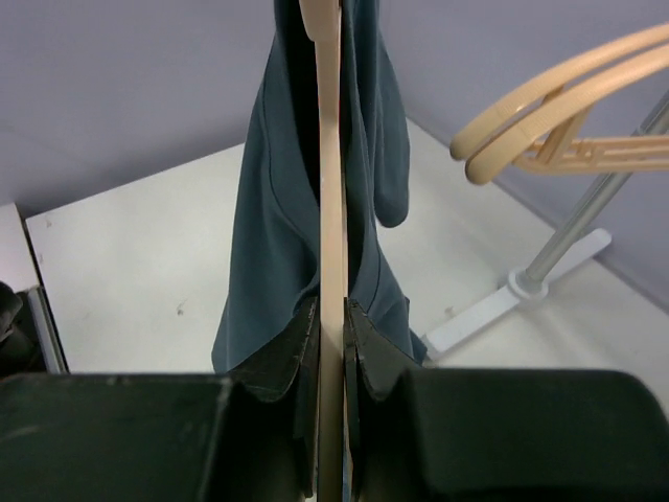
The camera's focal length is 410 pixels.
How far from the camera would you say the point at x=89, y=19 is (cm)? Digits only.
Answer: 54.0
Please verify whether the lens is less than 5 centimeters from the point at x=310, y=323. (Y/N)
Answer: N
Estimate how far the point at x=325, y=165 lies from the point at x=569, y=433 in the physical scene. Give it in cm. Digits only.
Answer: 11.7
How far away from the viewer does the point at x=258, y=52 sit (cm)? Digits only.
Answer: 71.2
